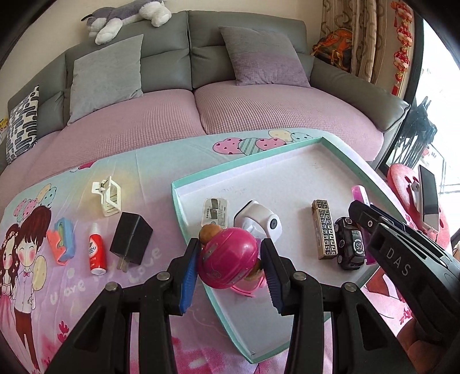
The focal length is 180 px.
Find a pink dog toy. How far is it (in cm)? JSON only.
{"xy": [227, 259], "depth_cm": 9.1}
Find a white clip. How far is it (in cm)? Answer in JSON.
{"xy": [109, 191], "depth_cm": 21.7}
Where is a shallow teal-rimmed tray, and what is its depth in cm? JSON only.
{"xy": [285, 178], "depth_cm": 26.6}
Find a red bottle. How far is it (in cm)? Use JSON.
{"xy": [98, 265], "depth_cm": 16.1}
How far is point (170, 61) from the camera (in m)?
0.653
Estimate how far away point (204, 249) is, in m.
0.100
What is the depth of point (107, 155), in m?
0.353
